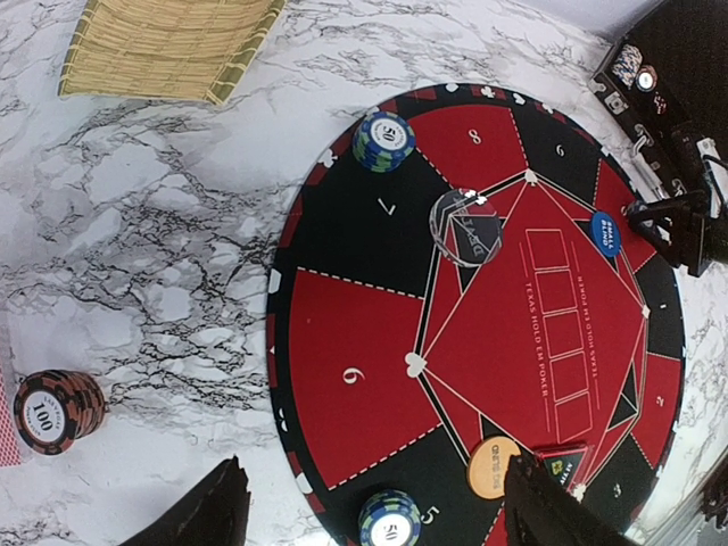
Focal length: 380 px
the surface at (100, 518) ↔ the surface at (428, 104) distance: 39.4 cm
the surface at (647, 289) ↔ the surface at (457, 140) distance: 27.7 cm
the surface at (529, 428) ↔ the surface at (240, 524) distance: 25.0 cm
the surface at (240, 524) or the surface at (529, 428) farther away: the surface at (529, 428)
front-most of the surface at (457, 140), the surface at (647, 289): the surface at (457, 140)
depth to the surface at (303, 141): 26.1 cm
